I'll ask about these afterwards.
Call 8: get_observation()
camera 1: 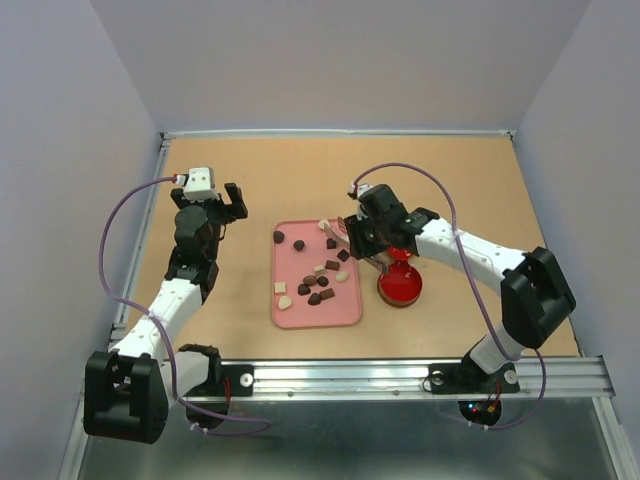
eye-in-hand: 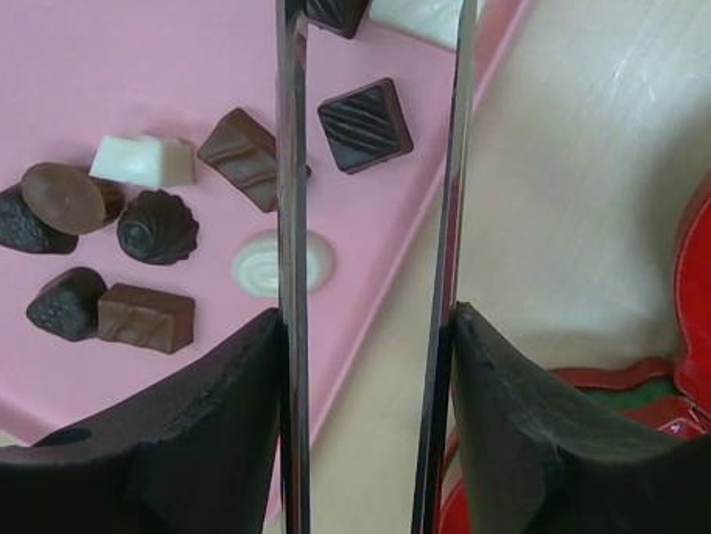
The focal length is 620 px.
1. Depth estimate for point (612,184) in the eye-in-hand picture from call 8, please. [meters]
0.202 m
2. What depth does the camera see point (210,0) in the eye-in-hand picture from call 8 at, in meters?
0.209 m
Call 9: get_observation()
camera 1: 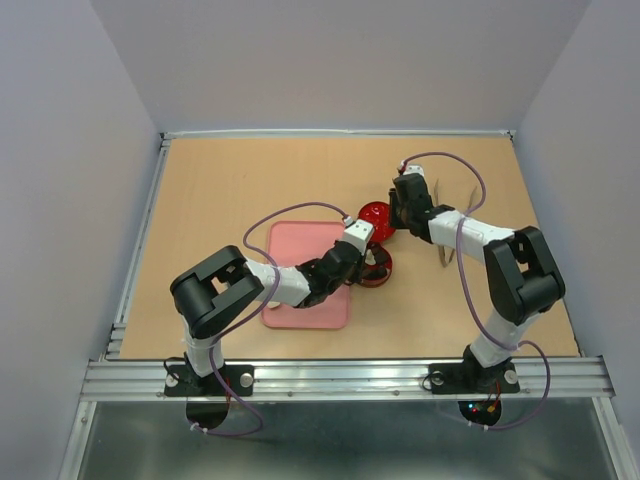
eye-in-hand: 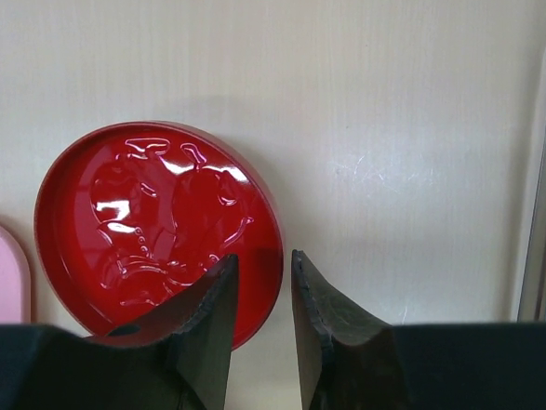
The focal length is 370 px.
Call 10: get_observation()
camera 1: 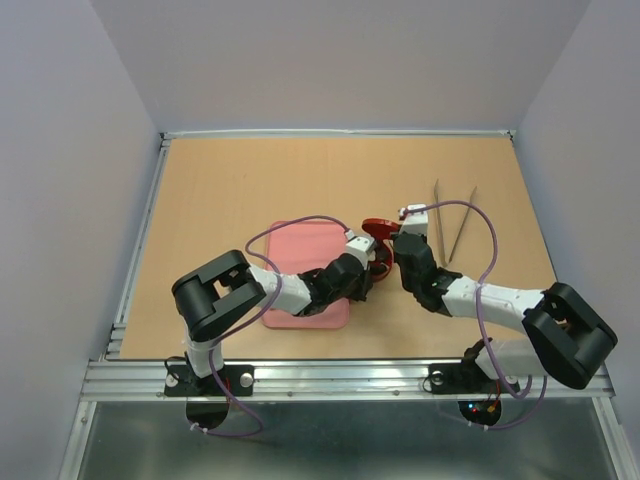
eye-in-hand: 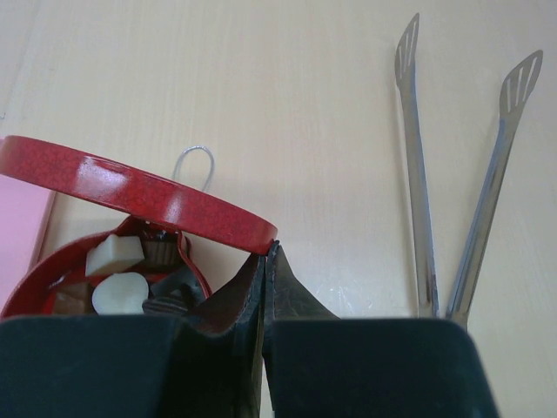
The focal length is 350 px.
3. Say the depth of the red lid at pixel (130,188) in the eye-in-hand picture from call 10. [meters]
0.096 m
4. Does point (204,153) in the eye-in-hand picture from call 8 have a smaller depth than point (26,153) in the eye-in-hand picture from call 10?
no
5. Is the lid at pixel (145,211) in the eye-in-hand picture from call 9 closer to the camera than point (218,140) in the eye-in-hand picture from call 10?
yes
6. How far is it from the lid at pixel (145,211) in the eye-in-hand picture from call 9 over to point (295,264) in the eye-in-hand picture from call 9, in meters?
0.074 m
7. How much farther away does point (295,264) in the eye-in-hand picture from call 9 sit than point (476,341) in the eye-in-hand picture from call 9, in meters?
0.098 m
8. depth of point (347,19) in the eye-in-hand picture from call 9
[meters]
0.182 m
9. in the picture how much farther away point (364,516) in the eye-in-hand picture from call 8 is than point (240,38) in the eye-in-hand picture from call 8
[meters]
0.056 m
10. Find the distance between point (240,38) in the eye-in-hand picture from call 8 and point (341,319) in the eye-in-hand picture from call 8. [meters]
0.108 m
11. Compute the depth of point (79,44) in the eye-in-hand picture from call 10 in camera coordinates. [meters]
0.280 m
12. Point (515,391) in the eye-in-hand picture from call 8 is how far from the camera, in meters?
0.090 m
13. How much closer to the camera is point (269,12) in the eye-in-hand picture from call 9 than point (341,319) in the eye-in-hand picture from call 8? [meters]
0.054 m
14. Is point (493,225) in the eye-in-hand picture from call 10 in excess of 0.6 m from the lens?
no
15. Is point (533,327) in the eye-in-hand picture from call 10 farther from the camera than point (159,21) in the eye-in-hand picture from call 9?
yes
